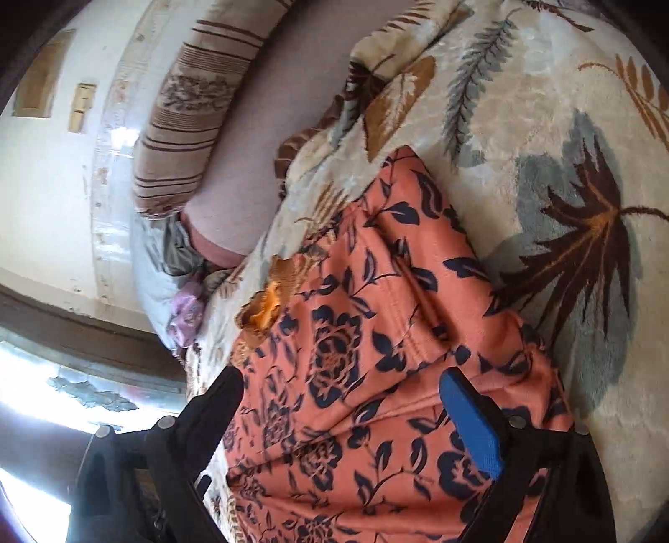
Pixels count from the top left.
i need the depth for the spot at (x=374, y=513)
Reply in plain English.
Close to 122 mm.
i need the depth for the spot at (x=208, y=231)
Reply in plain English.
Close to 494 mm.
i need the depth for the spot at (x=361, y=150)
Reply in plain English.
Close to 264 mm.
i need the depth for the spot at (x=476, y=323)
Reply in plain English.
Close to 116 mm.
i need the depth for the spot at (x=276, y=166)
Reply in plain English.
Close to 377 mm.
